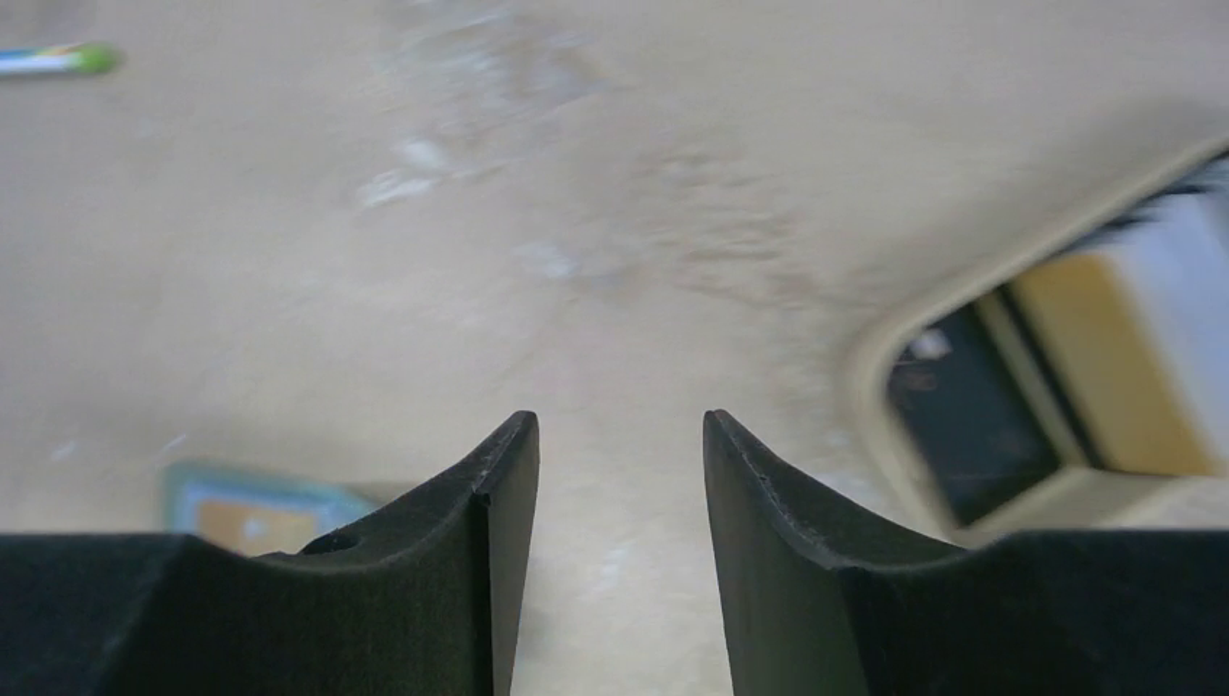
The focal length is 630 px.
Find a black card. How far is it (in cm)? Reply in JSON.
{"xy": [971, 421], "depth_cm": 25.8}
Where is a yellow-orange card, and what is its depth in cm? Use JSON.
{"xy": [1116, 364], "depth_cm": 22.2}
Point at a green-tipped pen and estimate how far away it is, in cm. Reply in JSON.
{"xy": [58, 58], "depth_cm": 26.9}
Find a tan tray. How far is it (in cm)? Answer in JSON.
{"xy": [884, 364], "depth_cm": 24.4}
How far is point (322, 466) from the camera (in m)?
0.280
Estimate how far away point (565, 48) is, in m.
0.264
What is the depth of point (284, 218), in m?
0.274
